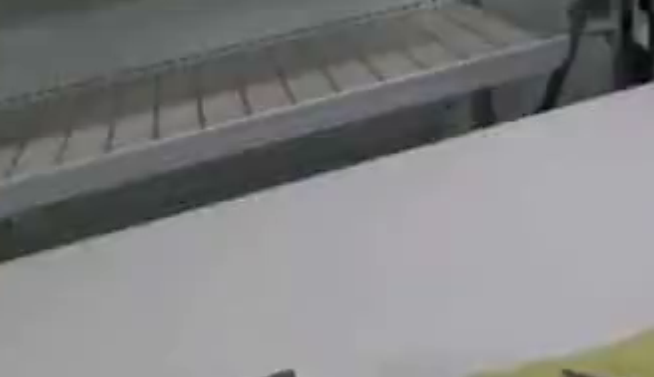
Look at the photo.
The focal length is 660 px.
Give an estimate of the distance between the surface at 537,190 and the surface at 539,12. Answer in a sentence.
It's about 99 cm.
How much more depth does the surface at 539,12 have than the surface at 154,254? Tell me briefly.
By about 86 cm.
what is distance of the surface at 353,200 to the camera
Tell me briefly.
Approximately 42 cm.
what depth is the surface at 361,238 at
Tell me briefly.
Roughly 38 cm from the viewpoint.
